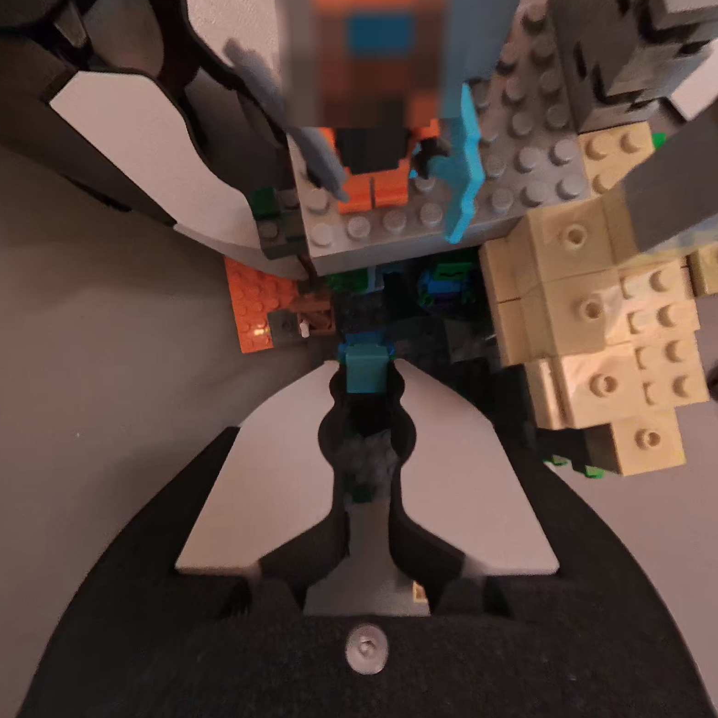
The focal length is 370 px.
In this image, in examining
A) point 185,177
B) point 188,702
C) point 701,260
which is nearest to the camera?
point 188,702

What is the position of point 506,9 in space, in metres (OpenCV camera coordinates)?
(0.027, -0.064, 0.074)

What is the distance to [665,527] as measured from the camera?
16.7cm

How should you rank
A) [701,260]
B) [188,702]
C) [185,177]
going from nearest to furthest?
[188,702]
[701,260]
[185,177]

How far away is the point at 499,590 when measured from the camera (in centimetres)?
5.7

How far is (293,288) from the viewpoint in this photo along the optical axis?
0.592 feet

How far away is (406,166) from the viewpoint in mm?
76

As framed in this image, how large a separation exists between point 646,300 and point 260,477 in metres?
0.093

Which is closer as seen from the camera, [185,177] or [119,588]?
[119,588]

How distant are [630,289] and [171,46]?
0.566ft

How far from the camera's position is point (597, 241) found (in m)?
0.080

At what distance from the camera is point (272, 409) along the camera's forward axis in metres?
0.101

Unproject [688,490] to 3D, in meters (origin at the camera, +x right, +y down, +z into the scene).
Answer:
(0.158, 0.064, 0.169)

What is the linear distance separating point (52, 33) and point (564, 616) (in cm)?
18.4

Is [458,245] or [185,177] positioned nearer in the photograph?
[458,245]

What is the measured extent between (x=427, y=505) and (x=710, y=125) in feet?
0.251

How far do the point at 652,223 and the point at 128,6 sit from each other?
6.31 inches

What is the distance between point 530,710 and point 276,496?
52 millimetres

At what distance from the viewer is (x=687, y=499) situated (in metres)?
0.168

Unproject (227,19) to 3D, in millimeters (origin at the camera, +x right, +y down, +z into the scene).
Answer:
(-39, -101, 121)

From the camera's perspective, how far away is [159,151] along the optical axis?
4.89 inches

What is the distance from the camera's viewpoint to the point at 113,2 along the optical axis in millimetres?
122

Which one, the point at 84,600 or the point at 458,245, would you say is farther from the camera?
the point at 458,245
